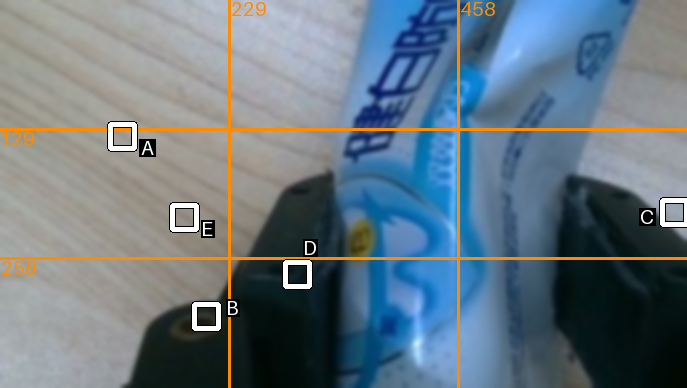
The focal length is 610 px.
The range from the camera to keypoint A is 0.117 m.
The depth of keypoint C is 0.111 m.
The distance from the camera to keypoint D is 0.068 m.
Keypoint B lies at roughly 0.069 m from the camera.
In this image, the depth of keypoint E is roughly 0.114 m.
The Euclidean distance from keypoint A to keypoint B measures 0.059 m.
